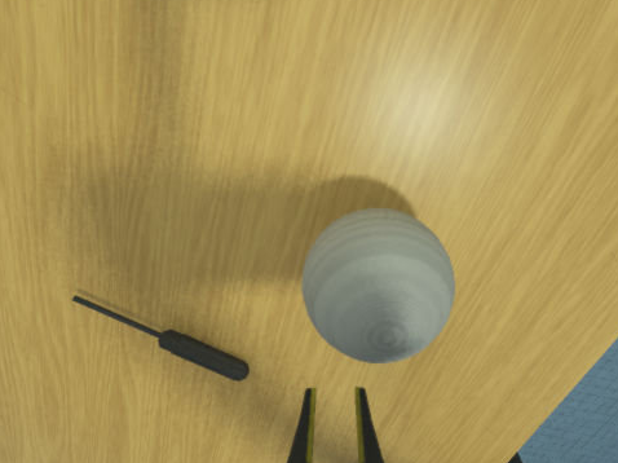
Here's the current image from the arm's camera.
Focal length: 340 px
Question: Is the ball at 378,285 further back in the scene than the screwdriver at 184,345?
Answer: No

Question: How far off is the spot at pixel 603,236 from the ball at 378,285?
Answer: 14.3 centimetres

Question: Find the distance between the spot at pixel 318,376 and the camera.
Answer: 22.8 centimetres

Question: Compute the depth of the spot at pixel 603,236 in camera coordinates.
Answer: 16.8 centimetres

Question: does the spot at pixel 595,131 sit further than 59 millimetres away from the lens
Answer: Yes

